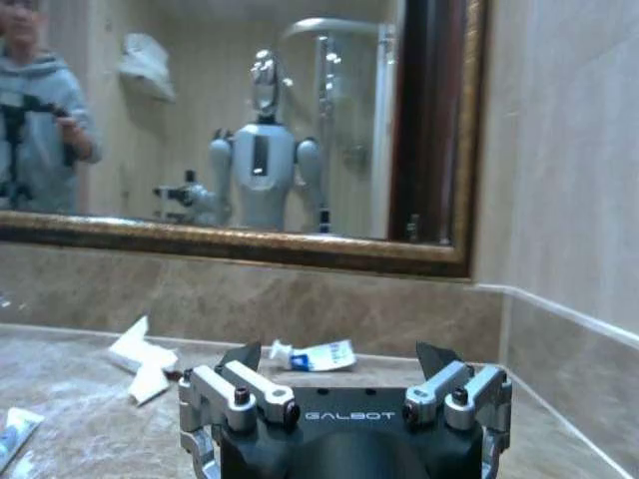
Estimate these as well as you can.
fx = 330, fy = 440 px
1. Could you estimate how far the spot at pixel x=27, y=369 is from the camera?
1.7 ft
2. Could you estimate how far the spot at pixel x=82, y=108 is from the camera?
4.6 ft
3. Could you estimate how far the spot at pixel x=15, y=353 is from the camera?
1.8 ft
